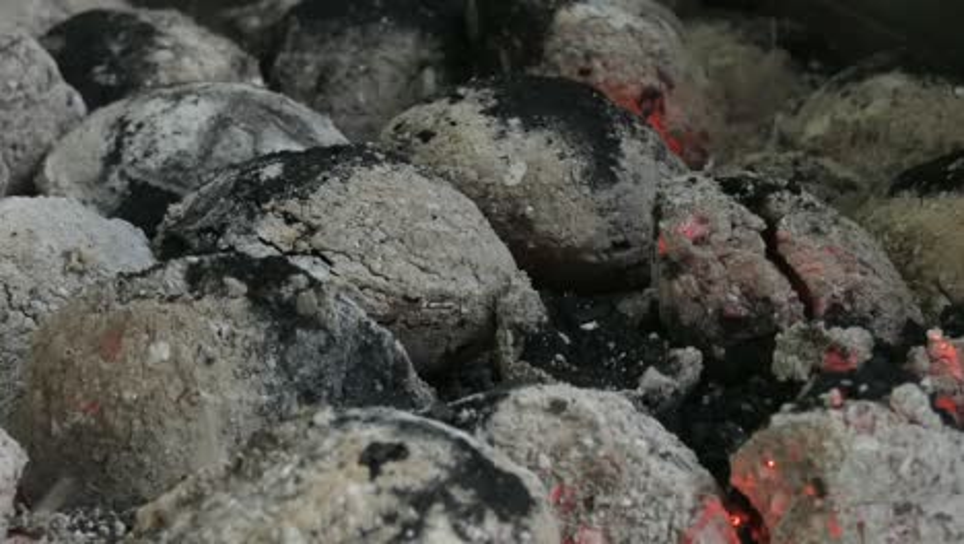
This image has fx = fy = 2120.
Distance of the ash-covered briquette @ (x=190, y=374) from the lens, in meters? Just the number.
0.28
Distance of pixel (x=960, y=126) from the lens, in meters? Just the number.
0.38
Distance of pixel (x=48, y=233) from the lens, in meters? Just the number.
0.32
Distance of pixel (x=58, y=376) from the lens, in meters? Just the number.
0.28
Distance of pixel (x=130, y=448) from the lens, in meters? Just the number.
0.28
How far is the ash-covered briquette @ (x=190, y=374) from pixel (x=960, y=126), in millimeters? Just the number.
165
